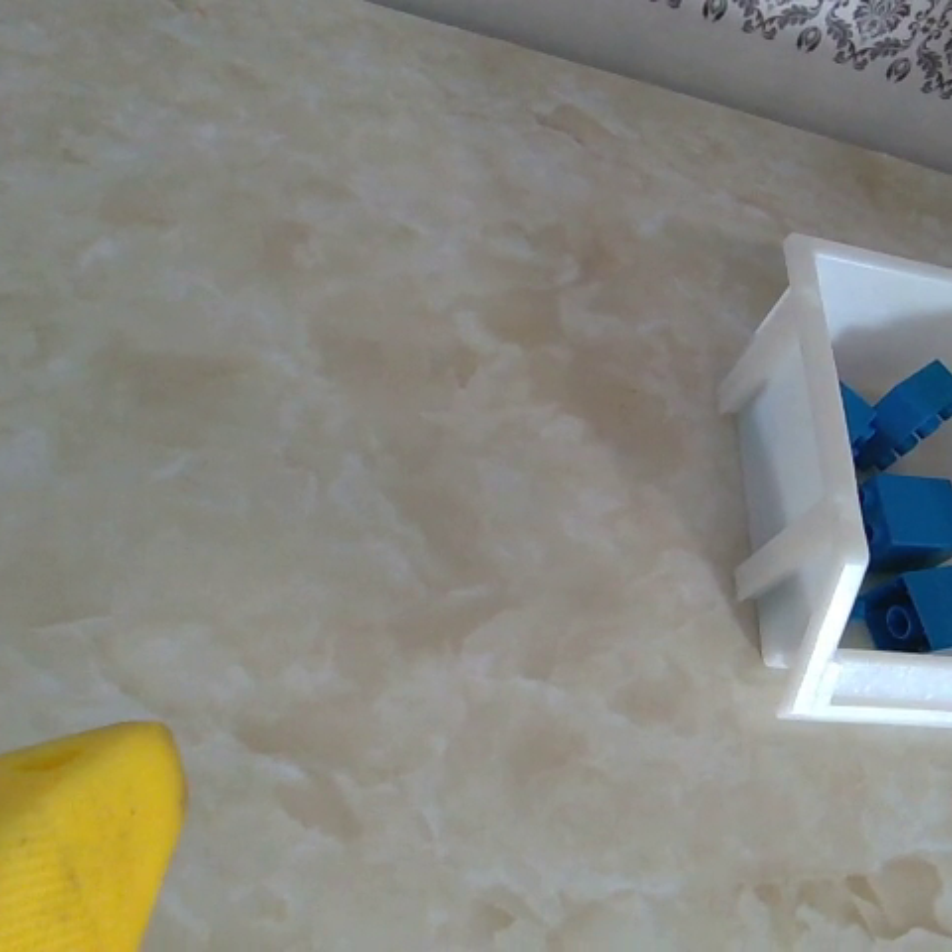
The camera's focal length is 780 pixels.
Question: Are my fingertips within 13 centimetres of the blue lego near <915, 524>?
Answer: Nope.

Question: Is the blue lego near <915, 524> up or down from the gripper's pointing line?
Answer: Down.

